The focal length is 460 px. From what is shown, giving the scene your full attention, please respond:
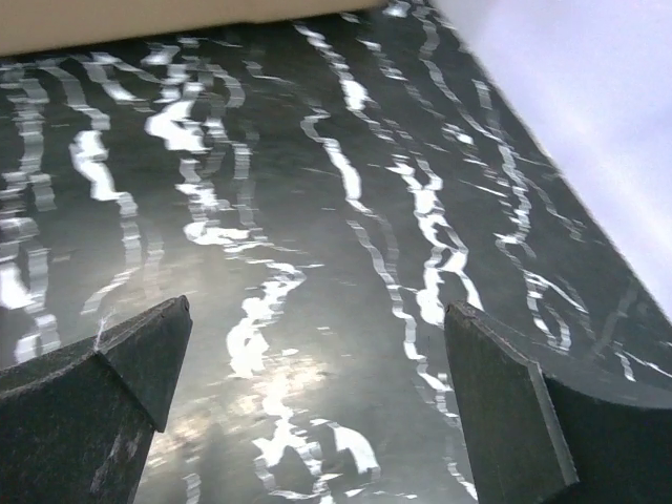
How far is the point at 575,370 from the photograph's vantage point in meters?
0.086

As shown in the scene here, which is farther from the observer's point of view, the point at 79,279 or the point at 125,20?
the point at 125,20

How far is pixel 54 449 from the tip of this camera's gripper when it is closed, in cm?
8.4

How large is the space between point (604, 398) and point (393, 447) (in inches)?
7.10

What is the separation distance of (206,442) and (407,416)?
102 millimetres

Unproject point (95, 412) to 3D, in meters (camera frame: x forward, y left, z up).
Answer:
(0.091, 0.048, -0.032)

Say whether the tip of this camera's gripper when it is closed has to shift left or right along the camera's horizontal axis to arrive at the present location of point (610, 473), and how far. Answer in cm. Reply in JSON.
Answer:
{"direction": "right", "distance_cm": 4.5}

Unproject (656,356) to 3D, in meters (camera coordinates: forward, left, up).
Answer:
(0.273, -0.196, -0.064)

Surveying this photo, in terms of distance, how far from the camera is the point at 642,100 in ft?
0.942

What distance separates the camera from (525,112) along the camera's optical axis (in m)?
0.347

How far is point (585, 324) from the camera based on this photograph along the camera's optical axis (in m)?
0.275

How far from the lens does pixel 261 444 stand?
22.0 centimetres

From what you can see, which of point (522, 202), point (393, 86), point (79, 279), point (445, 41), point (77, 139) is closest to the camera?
point (79, 279)

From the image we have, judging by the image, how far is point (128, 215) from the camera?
0.261 m

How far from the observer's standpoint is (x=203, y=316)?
243 millimetres

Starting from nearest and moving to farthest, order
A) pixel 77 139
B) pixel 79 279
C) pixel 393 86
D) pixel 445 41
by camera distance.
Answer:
pixel 79 279 → pixel 77 139 → pixel 393 86 → pixel 445 41

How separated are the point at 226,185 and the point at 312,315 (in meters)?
0.097

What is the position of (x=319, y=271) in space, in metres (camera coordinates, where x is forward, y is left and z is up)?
(0.264, 0.009, -0.011)

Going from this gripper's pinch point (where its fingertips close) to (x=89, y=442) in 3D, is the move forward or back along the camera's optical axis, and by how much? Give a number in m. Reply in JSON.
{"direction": "back", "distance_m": 0.060}

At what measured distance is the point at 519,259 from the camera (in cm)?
28.8

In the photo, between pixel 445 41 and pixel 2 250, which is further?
pixel 445 41

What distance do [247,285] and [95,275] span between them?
0.081 metres

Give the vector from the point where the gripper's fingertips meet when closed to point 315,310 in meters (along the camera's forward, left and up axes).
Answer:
(0.104, 0.004, -0.013)

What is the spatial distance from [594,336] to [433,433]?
12.1 cm

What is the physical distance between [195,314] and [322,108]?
16.5cm

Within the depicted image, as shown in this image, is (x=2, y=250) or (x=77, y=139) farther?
(x=77, y=139)

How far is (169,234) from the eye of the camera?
0.852ft
